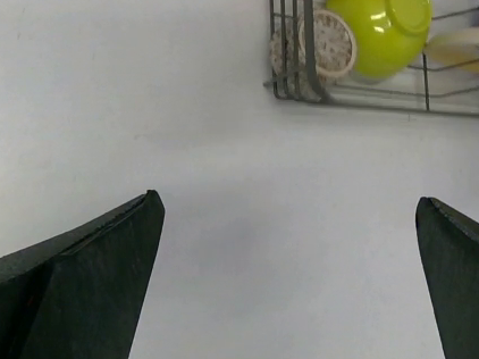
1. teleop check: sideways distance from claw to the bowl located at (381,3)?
7 cm right
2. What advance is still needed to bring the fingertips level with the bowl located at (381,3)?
28 cm
